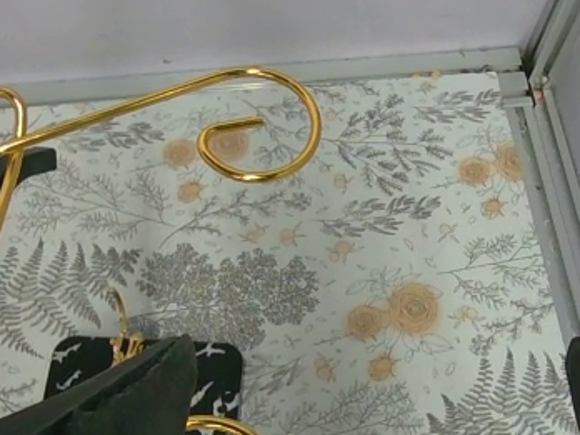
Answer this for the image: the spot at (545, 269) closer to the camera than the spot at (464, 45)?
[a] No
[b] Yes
[b]

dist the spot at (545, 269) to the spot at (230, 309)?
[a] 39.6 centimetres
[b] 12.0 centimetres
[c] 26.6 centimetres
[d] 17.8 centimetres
[c]

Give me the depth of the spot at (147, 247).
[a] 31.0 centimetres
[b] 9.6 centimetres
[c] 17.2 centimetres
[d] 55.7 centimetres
[d]

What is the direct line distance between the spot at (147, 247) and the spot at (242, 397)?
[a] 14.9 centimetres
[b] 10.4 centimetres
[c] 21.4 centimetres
[a]

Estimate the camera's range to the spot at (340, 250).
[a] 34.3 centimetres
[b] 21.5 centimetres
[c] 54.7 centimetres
[c]

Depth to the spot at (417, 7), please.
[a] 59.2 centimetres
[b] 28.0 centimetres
[a]

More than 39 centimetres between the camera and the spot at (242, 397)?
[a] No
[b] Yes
[b]

